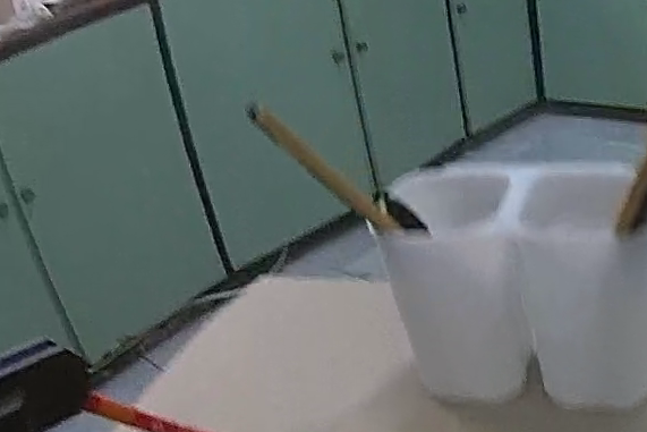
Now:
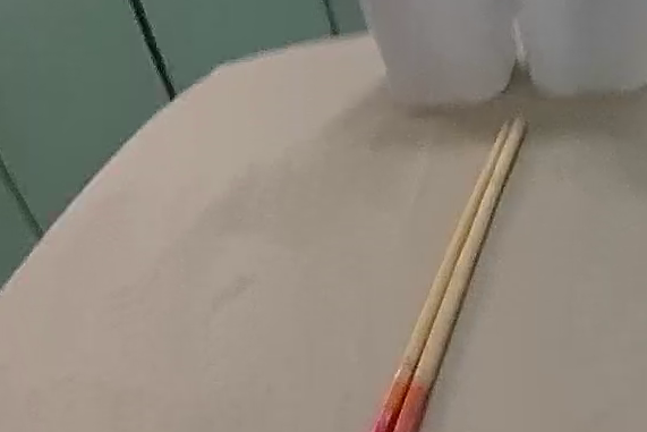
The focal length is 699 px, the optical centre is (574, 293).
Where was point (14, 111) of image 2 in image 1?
[58, 218]
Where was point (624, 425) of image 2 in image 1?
out of view
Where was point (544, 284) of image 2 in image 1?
out of view
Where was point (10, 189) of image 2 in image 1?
[50, 293]
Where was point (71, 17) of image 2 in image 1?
[121, 134]
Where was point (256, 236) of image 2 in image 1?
out of view
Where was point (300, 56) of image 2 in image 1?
[341, 292]
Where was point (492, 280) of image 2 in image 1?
out of view
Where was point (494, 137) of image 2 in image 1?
out of view
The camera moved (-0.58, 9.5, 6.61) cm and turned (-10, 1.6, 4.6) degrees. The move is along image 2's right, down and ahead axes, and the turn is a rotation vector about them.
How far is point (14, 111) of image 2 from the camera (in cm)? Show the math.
Match in image 1: (58, 218)
Lens distortion: too large to triangulate
Depth by eye ≈ 99.6 cm
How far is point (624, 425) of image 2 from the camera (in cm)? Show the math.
Match in image 1: out of view, so can't triangulate
Depth by eye ≈ 19.3 cm
